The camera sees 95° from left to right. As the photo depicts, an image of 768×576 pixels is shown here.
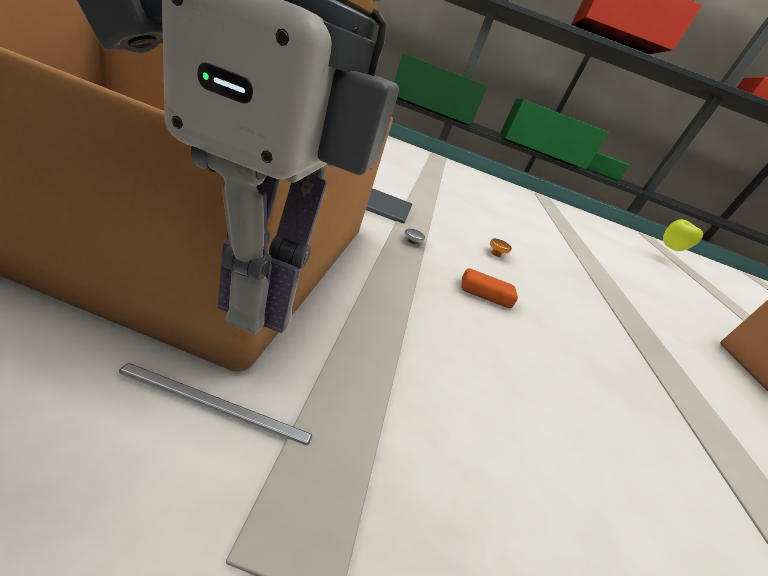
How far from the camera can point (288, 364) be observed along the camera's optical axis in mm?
378

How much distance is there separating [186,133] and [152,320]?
0.271 m

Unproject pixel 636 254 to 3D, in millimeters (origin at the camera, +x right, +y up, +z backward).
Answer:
(922, 122, -1285)

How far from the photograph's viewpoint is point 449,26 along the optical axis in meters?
2.871

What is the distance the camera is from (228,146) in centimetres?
12.5

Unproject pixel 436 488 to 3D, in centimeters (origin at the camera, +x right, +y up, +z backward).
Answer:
(4.7, -18.0, -31.6)

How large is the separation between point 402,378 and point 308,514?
18.0 centimetres

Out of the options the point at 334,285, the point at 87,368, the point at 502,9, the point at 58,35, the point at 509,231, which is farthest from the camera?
the point at 502,9

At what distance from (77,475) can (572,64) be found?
3.670 metres

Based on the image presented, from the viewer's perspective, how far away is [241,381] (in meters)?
0.343

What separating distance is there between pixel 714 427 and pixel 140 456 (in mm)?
732

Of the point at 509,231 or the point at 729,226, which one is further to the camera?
the point at 729,226

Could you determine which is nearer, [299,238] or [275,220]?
[299,238]

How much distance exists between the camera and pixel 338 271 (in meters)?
0.561

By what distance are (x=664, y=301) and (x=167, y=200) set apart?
45.17 inches

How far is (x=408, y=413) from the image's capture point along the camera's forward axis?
0.375 meters

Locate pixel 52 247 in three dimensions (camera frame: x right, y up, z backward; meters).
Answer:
(-0.298, 0.036, -0.316)

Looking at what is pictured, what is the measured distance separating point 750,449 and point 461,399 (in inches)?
18.43

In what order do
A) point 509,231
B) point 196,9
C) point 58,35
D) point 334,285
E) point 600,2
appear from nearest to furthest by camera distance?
point 196,9, point 334,285, point 58,35, point 509,231, point 600,2

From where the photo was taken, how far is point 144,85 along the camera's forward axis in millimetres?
647

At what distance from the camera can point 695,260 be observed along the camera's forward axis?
60.47 inches

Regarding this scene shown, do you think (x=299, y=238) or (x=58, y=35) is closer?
(x=299, y=238)

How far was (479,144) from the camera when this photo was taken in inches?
128.08
